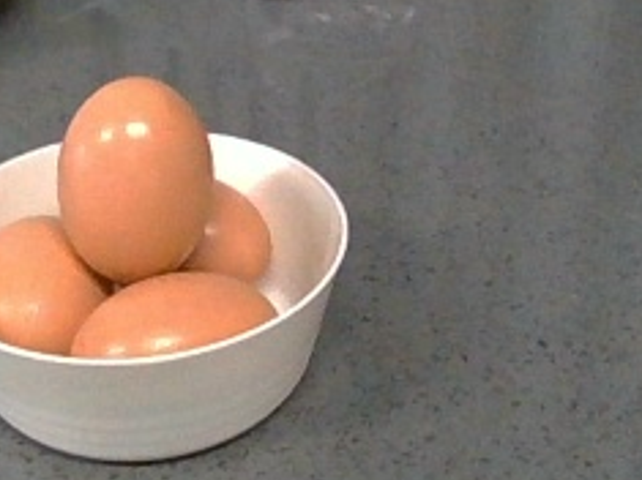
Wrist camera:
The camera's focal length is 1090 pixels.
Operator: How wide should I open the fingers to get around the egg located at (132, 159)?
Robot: Looks like 4.0 cm.
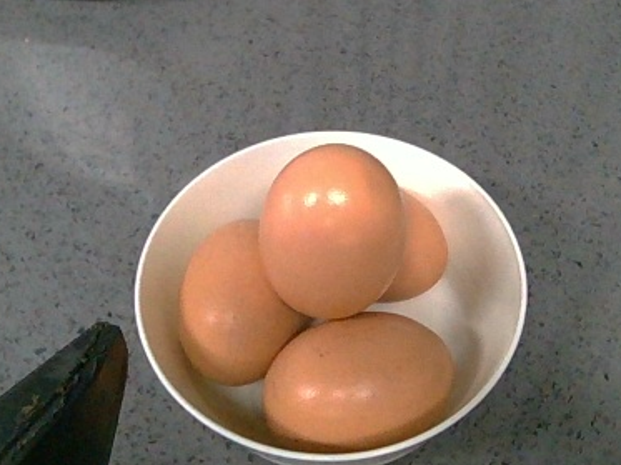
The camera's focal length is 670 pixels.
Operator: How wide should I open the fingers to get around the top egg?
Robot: Looks like 3.9 cm.
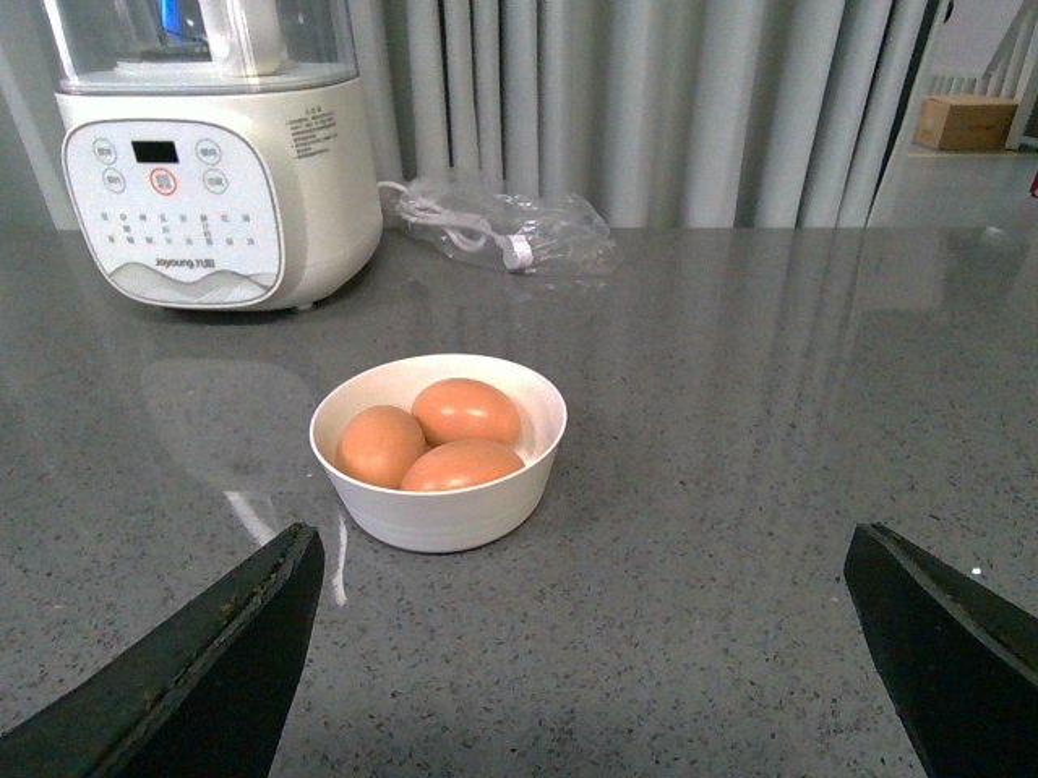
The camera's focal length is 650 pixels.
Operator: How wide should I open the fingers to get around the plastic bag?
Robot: Looks like 7.0 cm.
